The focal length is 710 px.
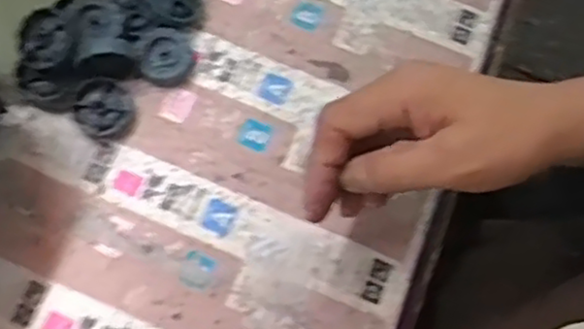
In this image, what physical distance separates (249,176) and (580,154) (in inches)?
7.73

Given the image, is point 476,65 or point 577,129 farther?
point 476,65

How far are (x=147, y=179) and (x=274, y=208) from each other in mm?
83

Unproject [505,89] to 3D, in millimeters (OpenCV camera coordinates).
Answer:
(107, -38, 367)

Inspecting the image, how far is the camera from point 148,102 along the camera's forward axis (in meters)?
0.47

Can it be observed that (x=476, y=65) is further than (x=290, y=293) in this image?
Yes

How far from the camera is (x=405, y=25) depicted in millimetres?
500

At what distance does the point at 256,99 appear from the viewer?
481 millimetres

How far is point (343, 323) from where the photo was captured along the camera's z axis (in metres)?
0.45

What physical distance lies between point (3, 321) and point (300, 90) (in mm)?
237

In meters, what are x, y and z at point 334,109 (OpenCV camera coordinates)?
(0.022, -0.029, 0.374)

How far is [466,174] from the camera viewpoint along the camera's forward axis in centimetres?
35.0

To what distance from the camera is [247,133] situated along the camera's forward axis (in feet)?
1.55

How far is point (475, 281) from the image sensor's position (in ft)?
1.66

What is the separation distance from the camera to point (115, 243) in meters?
0.44

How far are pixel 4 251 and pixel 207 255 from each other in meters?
0.13

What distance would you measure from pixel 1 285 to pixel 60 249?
0.04m

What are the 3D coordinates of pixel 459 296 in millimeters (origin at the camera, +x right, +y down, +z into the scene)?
(116, 91, 517)

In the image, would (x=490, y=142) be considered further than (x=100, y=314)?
No

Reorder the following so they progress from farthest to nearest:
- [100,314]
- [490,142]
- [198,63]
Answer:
[198,63], [100,314], [490,142]

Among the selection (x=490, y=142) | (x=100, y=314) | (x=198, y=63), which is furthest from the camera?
(x=198, y=63)

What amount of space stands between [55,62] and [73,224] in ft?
0.34

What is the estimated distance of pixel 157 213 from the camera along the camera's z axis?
0.45 meters
